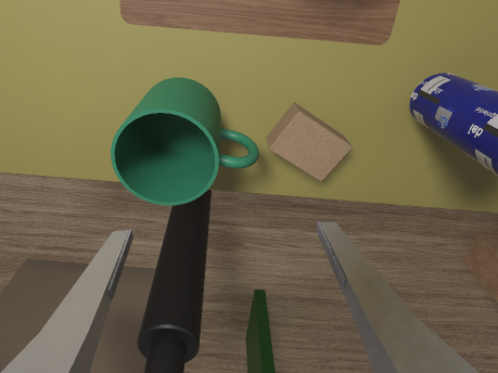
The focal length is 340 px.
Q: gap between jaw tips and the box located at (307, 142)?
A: Measured from the fingertips, the box located at (307, 142) is 22.0 cm away.
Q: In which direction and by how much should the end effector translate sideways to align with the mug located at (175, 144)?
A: The horizontal offset in the image from the tool tip to the mug located at (175, 144) is 4.8 cm to the left.
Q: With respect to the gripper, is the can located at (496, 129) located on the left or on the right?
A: To line up with the can located at (496, 129), the gripper must shift right.
